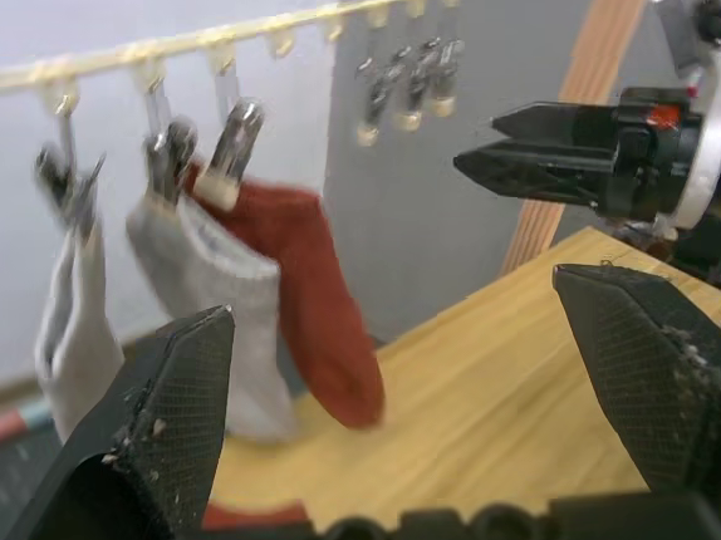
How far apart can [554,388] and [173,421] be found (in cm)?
39.2

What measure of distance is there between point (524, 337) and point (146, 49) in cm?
37.5

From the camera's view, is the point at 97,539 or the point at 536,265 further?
the point at 536,265

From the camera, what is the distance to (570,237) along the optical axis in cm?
58.9

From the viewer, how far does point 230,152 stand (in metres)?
0.22

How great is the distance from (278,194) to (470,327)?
268 millimetres

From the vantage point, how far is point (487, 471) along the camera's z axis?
0.35 meters

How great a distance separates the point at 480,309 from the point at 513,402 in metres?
0.10

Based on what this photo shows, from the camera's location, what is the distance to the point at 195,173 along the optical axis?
230 millimetres

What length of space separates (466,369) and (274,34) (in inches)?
11.60

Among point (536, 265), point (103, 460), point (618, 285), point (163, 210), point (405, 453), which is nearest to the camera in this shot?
point (103, 460)

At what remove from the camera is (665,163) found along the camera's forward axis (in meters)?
0.21

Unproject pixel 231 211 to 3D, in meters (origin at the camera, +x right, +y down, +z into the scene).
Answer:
(-0.063, -0.029, 0.241)

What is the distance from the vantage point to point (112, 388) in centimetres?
7.1

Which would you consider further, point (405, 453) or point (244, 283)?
point (405, 453)

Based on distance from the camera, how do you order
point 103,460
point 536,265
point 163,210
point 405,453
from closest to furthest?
point 103,460
point 163,210
point 405,453
point 536,265

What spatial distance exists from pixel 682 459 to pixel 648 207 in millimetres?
180

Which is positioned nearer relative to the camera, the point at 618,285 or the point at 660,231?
the point at 618,285

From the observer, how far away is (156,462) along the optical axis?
0.218 ft

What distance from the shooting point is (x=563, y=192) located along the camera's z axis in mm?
227

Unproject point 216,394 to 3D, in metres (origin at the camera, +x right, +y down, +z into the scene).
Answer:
(-0.028, 0.024, 0.094)

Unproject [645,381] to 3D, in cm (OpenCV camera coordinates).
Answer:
(4.3, 1.7, 7.5)

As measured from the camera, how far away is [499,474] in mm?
347
